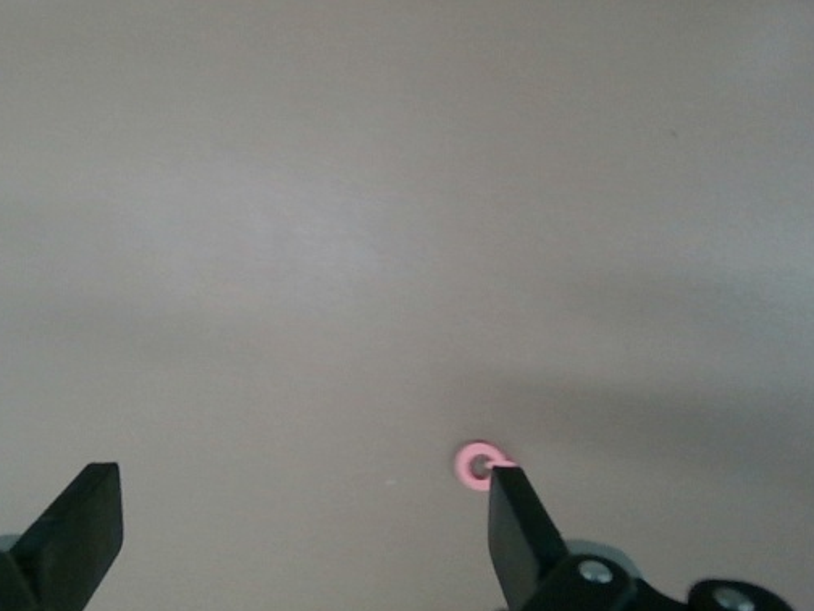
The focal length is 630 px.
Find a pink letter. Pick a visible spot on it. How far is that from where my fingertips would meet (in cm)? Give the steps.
Where the fingertips would meet: pixel (305, 500), depth ~ 16.4 cm
Pink letter: pixel (477, 466), depth ~ 43.6 cm
Forward = object depth - fingertip depth = 43.6 - 16.4 = 27.2 cm
Right of the fingertips ~ 10.3 cm
Down from the fingertips ~ 7.9 cm
Straight-line distance = sqrt(forward**2 + right**2 + down**2) = sqrt(27.2**2 + 10.3**2 + 7.9**2) = 30.1 cm
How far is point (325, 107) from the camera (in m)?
0.460
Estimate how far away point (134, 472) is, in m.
0.496
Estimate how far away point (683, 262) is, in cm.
40.8
